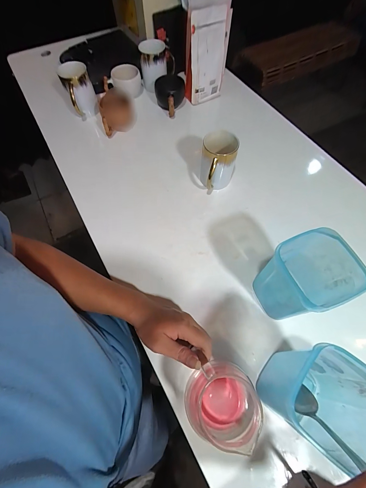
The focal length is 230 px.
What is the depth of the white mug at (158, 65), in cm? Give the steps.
Opposite edges: (145, 40), (153, 92)
Real span ≈ 15.4 cm
Span in pixels = √((153 − 145)² + (92 − 40)²) = 53 px
Distance from the camera = focal length × real span ÷ span in pixels = 230 × 15.4 ÷ 53 = 66.8 cm
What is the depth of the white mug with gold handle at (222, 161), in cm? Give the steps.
Opposite edges: (222, 130), (216, 190)
Real span ≈ 13.0 cm
Span in pixels = √((222 − 216)² + (190 − 130)²) = 60 px
Distance from the camera = focal length × real span ÷ span in pixels = 230 × 13.0 ÷ 60 = 49.8 cm
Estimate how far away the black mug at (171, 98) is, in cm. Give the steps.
Opposite edges: (170, 73), (170, 117)
Real span ≈ 12.3 cm
Span in pixels = 117 − 73 = 44 px
Distance from the camera = focal length × real span ÷ span in pixels = 230 × 12.3 ÷ 44 = 64.3 cm
